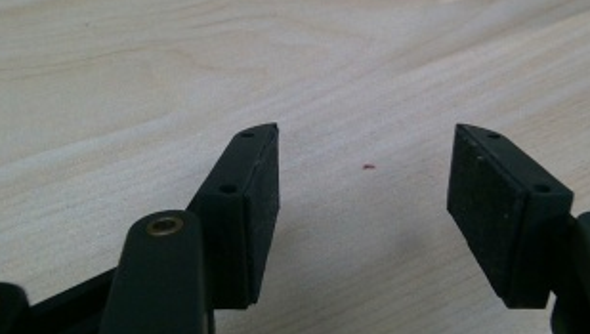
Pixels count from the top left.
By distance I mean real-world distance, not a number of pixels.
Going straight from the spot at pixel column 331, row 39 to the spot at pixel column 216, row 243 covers 96 mm.
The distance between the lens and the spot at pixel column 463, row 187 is 94 mm.
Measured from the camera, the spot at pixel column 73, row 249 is 119 mm away.
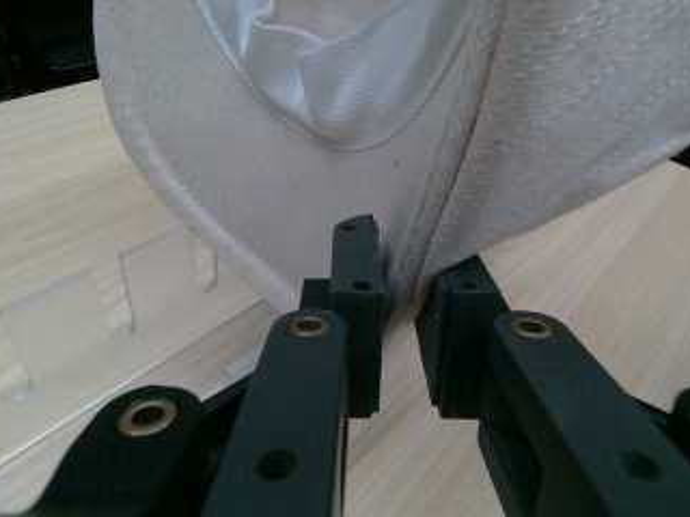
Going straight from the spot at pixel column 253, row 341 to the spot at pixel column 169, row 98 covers 113 mm.
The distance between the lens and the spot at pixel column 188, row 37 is 165 mm.
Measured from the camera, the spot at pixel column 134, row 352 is 205 mm away.
